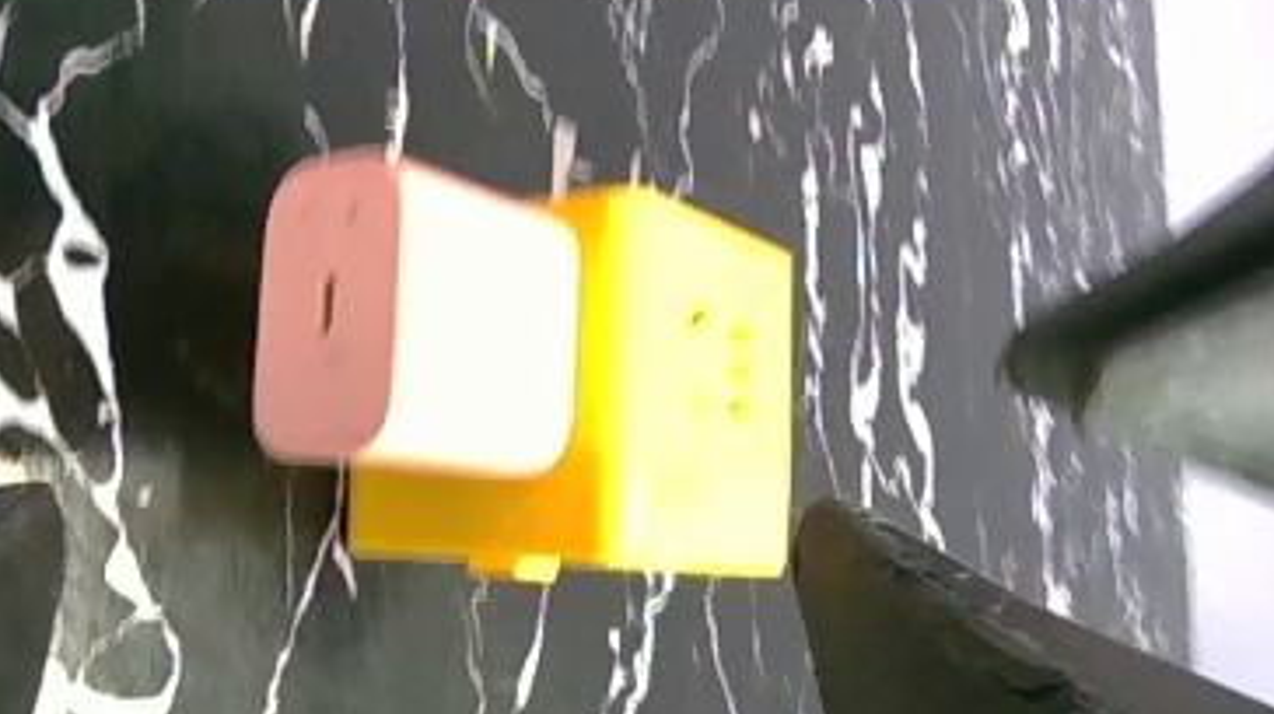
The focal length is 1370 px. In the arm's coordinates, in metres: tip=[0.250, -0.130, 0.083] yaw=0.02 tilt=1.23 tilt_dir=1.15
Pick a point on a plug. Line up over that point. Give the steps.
Plug: pixel (418, 316)
Going straight down, the gripper lands at: (42, 534)
Error right in the image ≈ 0.023 m
Error up in the image ≈ 0.029 m
Image right, in the arm's axes = (cos(yaw), sin(yaw)) = (cos(0.02), sin(0.02)) = (1.000, 0.020)
Image up, in the arm's axes = (-sin(yaw), cos(yaw)) = (-0.020, 1.000)
Move = error right × image right + error up × image up = 0.023 × (1.000, 0.020) + 0.029 × (-0.020, 1.000) = (0.022, 0.029) m
New position = tip + move = (0.250, -0.130) + (0.022, 0.029) = (0.272, -0.101) m
Distance to move = √(0.022² + 0.029²) = 0.036 m
Lined up already (within 0.02 m)? 0.036 ≥ 0.02, so no
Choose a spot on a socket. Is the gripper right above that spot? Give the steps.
Socket: pixel (670, 376)
Going straight down, the gripper lands at: (42, 534)
Error right in the image ≈ 0.075 m
Error up in the image ≈ 0.026 m
Image right, in the arm's axes = (cos(yaw), sin(yaw)) = (cos(0.02), sin(0.02)) = (1.000, 0.020)
Image up, in the arm's axes = (-sin(yaw), cos(yaw)) = (-0.020, 1.000)
Move = error right × image right + error up × image up = 0.075 × (1.000, 0.020) + 0.026 × (-0.020, 1.000) = (0.074, 0.028) m
New position = tip + move = (0.250, -0.130) + (0.074, 0.028) = (0.324, -0.102) m
Distance to move = √(0.074² + 0.028²) = 0.079 m
Lined up (within 0.02 m)? 0.079 ≥ 0.02, so no
